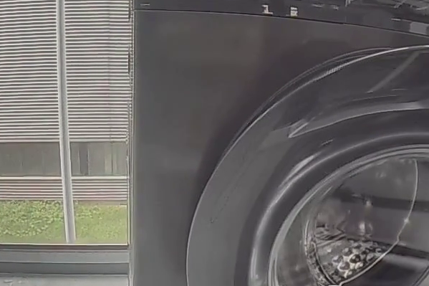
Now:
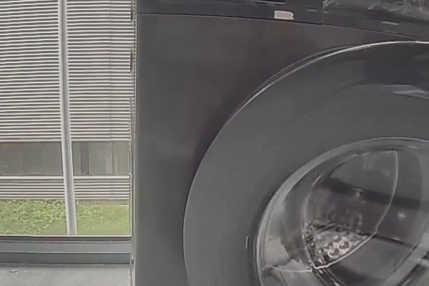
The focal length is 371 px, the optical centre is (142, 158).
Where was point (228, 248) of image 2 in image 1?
[236, 269]
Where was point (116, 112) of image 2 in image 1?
[114, 112]
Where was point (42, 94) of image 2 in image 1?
[40, 94]
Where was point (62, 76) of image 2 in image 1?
[60, 76]
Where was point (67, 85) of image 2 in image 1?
[65, 85]
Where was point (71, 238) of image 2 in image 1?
[67, 246]
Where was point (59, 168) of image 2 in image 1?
[57, 169]
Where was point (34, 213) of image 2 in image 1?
[30, 222]
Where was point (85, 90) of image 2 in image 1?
[83, 91]
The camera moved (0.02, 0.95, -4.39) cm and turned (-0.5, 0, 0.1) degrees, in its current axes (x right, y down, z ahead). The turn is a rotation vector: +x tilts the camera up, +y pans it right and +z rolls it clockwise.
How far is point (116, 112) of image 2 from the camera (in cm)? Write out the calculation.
Match in image 1: (114, 112)
Lens distortion: small
Without the rotation = (114, 112) rotated by (0.5, 0, -0.1) degrees = (114, 109)
Disparity in y = 109 − 112 = -3 px, too small to triangulate
Depth by eye ≈ 107.0 cm
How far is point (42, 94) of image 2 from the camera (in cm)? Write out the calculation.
Match in image 1: (40, 94)
Lens distortion: small
Without the rotation = (40, 94) rotated by (0.5, 0, -0.1) degrees = (40, 91)
Disparity in y = 91 − 94 = -3 px, too small to triangulate
Depth by eye ≈ 104.5 cm
